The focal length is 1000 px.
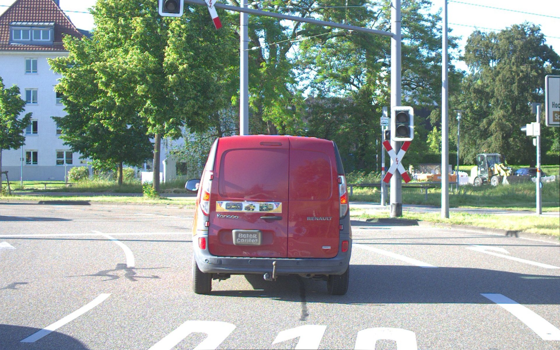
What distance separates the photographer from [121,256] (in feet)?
51.4

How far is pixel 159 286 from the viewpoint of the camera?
11879mm

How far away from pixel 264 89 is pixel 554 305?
33.5m

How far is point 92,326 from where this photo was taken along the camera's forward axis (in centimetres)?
900

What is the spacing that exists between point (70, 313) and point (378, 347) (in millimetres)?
3156

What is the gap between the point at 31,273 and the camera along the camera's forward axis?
1311 cm

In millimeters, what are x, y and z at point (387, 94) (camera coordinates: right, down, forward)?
(5872, -4094, 53598)

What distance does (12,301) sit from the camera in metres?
10.5

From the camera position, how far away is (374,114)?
189 ft

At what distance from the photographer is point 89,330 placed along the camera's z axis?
8.79 m

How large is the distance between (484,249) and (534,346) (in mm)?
9876

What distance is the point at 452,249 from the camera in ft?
59.2

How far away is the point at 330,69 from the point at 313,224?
151ft

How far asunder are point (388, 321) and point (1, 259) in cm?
742

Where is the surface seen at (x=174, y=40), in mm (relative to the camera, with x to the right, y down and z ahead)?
(-4163, -5222, 40053)

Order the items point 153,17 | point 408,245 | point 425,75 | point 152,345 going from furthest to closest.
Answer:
point 425,75 → point 153,17 → point 408,245 → point 152,345

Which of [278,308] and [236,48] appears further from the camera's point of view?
[236,48]

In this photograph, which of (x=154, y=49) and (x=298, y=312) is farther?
(x=154, y=49)

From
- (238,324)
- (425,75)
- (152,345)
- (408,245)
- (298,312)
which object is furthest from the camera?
(425,75)

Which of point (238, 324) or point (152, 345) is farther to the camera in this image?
point (238, 324)

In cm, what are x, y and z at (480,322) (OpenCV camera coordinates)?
(193, 143, 953)

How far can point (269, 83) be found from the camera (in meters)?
44.4

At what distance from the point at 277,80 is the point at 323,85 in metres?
12.6
